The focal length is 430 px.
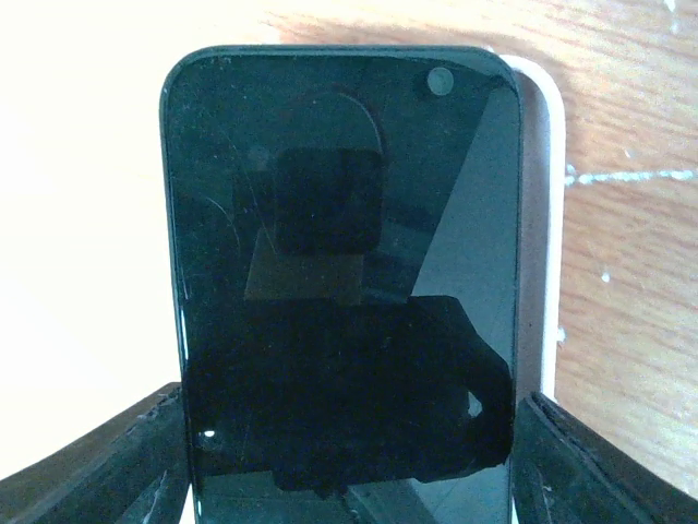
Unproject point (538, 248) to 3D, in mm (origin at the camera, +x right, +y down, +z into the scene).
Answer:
(46, -3, 102)

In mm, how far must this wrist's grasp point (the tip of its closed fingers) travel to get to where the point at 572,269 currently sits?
61

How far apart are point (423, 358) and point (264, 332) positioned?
1.28 inches

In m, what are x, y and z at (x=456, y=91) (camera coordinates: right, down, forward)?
(0.020, -0.032, 0.080)

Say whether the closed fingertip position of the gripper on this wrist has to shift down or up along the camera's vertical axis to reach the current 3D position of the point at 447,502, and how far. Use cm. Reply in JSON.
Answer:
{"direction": "down", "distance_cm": 2.0}

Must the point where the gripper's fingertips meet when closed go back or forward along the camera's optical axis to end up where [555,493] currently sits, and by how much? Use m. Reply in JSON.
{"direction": "back", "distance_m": 0.020}

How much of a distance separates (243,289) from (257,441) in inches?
1.26

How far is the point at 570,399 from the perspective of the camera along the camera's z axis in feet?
0.342

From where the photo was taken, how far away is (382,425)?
0.088 m

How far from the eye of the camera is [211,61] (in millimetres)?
77

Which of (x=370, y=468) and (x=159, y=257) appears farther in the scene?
(x=159, y=257)

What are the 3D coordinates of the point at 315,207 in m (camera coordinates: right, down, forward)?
(-0.006, -0.010, 0.082)

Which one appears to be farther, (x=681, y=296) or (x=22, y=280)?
(x=22, y=280)

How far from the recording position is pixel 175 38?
0.371 feet

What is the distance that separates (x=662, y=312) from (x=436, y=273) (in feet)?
0.193

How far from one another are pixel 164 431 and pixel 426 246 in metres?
0.061

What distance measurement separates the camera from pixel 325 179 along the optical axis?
0.266ft

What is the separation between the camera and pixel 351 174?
81 millimetres

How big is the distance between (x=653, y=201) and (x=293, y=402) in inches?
3.64

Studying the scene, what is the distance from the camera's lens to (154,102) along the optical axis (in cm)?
11.6

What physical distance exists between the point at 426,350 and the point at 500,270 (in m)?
0.022

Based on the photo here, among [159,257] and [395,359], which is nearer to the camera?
[395,359]

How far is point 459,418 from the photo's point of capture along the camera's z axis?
8.8 cm

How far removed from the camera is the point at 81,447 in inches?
2.49

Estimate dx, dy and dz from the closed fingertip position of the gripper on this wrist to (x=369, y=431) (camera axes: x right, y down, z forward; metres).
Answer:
(0.003, 0.003, -0.008)
